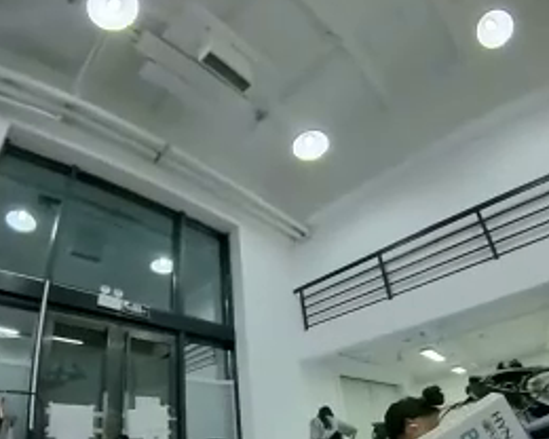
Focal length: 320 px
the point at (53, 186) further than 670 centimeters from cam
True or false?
false

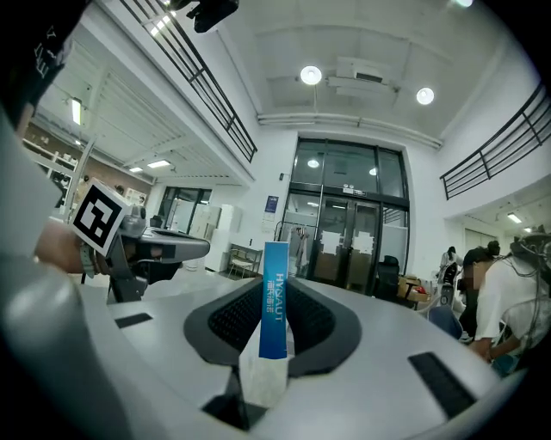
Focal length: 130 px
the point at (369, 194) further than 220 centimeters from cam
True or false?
true

